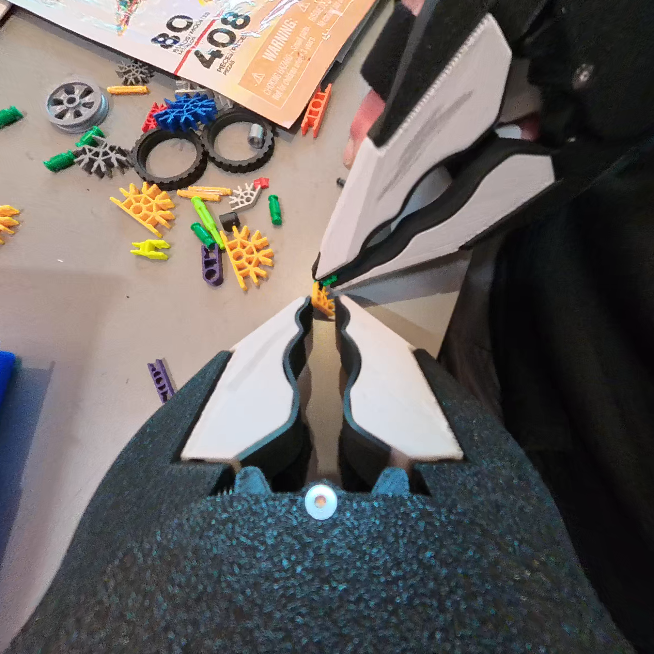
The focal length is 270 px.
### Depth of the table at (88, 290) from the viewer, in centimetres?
About 15.6 centimetres.

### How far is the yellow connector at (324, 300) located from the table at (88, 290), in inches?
About 5.3 inches.

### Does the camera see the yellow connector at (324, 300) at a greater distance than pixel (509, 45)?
Yes.

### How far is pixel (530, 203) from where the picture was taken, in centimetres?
About 11.3 centimetres.

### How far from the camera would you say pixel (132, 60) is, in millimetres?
About 190 millimetres.

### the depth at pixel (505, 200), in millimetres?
About 111 millimetres.

